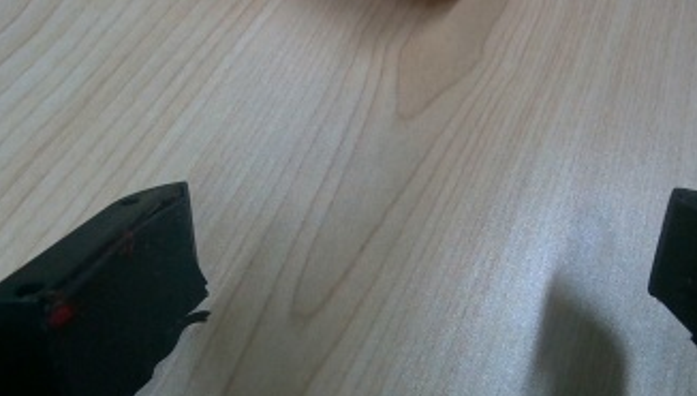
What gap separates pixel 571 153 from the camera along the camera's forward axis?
4.74 inches

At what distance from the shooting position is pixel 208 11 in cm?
14.4

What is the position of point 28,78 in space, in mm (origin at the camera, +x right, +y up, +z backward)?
(-88, 33, -134)

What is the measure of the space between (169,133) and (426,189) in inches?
2.70

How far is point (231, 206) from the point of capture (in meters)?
0.115

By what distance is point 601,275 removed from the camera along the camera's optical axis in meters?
0.106

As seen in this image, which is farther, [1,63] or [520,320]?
[1,63]

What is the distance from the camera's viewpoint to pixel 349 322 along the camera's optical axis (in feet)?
0.336

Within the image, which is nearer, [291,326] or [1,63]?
[291,326]

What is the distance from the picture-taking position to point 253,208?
11.5 centimetres

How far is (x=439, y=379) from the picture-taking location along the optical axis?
97 mm

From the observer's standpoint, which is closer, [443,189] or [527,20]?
[443,189]

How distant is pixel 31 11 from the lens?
145mm

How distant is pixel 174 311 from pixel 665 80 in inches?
5.69

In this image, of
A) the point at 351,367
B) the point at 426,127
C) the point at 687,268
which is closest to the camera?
the point at 687,268

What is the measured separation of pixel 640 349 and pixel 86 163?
0.139 meters

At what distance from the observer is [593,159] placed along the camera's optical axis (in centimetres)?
11.9

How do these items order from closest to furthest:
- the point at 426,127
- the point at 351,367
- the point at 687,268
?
1. the point at 687,268
2. the point at 351,367
3. the point at 426,127

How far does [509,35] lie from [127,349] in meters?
0.130

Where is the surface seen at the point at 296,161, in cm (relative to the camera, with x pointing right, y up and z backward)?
(-1.3, 0.9, -12.1)

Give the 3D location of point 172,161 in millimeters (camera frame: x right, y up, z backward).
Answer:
(-45, 9, -121)

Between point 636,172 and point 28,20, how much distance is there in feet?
0.589

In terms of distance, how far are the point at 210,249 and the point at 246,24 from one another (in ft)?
0.235
